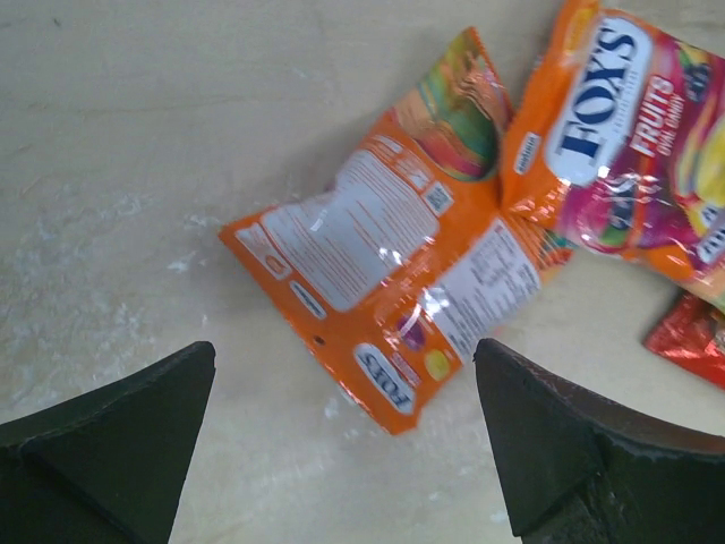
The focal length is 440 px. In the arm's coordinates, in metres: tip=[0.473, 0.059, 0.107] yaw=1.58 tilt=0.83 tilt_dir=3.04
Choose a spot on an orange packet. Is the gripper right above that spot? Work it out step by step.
Orange packet: pixel (397, 266)
Spot straight below the gripper: (333, 328)
Offset right in the picture ≈ 0.028 m
Offset up in the picture ≈ 0.029 m
Picture right, in the arm's axes = (cos(yaw), sin(yaw)) = (cos(1.58), sin(1.58)) = (-0.009, 1.000)
Picture up, in the arm's axes = (-sin(yaw), cos(yaw)) = (-1.000, -0.009)
Move = offset right * picture right + offset up * picture up = 0.028 * (-0.009, 1.000) + 0.029 * (-1.000, -0.009) = (-0.029, 0.028) m
Target = tip + move = (0.473, 0.059) + (-0.029, 0.028) = (0.444, 0.087) m
Length of the move = sqrt((-0.029)^2 + 0.028^2) = 0.040 m
Lined up (within 0.02 m)? 0.040 >= 0.02, so no
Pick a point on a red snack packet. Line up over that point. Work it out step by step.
Red snack packet: pixel (688, 337)
Spot straight below the gripper: (333, 328)
Offset right in the picture ≈ 0.206 m
Offset up in the picture ≈ -0.012 m
Picture right, in the arm's axes = (cos(yaw), sin(yaw)) = (cos(1.58), sin(1.58)) = (-0.009, 1.000)
Picture up, in the arm's axes = (-sin(yaw), cos(yaw)) = (-1.000, -0.009)
Move = offset right * picture right + offset up * picture up = 0.206 * (-0.009, 1.000) + (-0.012) * (-1.000, -0.009) = (0.010, 0.206) m
Target = tip + move = (0.473, 0.059) + (0.010, 0.206) = (0.483, 0.265) m
Length of the move = sqrt(0.010^2 + 0.206^2) = 0.206 m
Lined up before moving (within 0.02 m)? 0.206 >= 0.02, so no
